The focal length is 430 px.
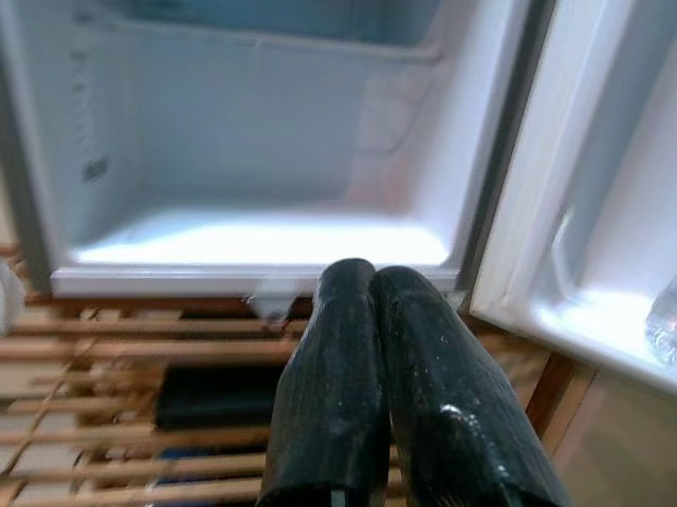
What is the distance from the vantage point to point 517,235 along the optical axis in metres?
0.322

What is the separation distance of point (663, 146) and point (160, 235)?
16.26 inches

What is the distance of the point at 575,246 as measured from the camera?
11.18 inches

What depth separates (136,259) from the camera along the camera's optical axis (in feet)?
1.238

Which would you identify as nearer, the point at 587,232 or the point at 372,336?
the point at 372,336

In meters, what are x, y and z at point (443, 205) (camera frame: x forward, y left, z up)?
(0.424, -0.106, 0.041)

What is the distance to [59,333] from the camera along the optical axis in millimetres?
344

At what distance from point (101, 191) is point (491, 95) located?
38.5 cm

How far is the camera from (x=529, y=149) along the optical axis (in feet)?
1.009

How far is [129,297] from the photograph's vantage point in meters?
0.378

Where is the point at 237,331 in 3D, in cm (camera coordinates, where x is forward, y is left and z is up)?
(37.5, 8.7, -7.4)

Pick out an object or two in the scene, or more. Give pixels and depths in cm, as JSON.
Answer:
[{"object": "bare white floor", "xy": [266, 237], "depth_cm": 44.3}]

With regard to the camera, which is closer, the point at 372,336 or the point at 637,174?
the point at 372,336

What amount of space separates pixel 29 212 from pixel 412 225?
14.25 inches

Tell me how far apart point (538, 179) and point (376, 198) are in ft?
0.954

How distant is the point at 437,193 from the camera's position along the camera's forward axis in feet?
1.431

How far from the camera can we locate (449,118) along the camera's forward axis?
41.2cm

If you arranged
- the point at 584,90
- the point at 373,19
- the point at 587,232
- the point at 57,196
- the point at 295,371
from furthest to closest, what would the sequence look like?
the point at 373,19 > the point at 57,196 > the point at 587,232 > the point at 584,90 > the point at 295,371
